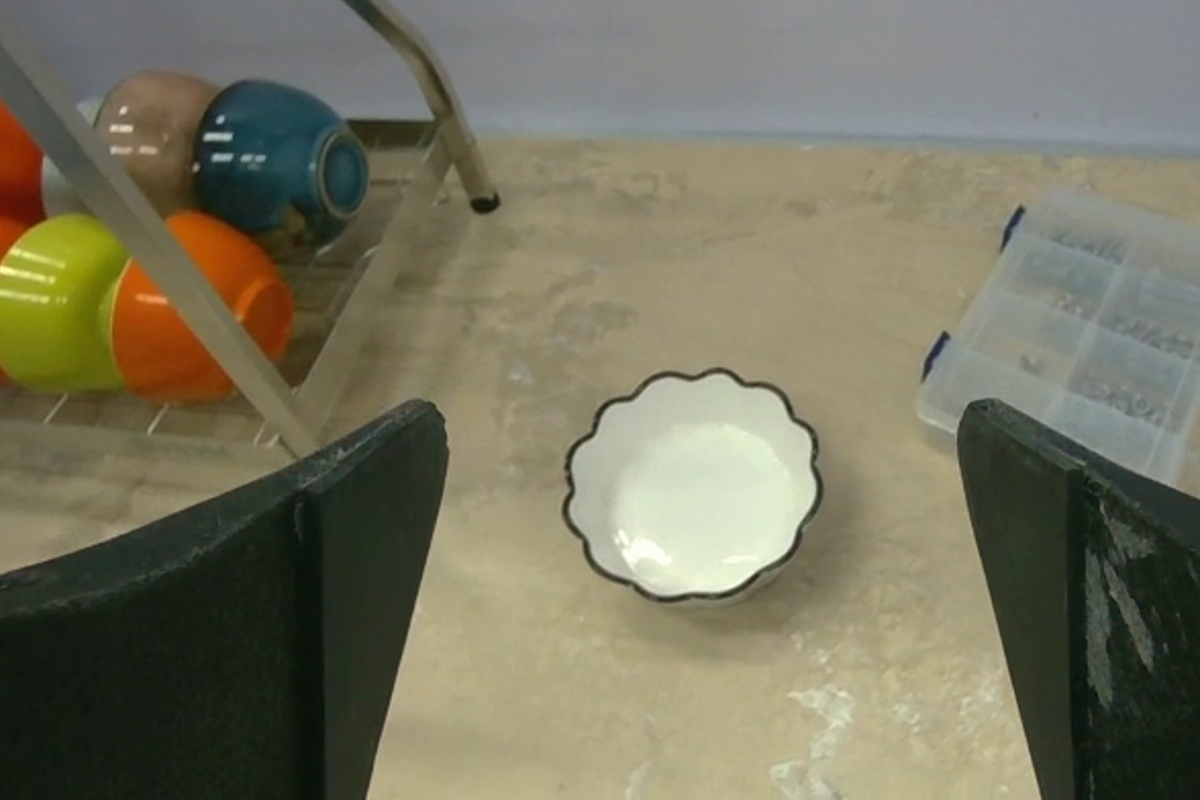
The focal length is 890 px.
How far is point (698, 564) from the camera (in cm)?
48.3
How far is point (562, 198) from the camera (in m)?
0.695
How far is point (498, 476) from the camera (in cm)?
54.4
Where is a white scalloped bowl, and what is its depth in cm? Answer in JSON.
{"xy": [690, 505], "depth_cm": 50.5}
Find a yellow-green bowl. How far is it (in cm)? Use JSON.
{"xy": [60, 270], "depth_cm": 50.3}
